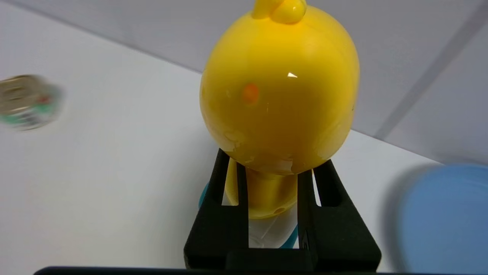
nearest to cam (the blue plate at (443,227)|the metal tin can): the blue plate
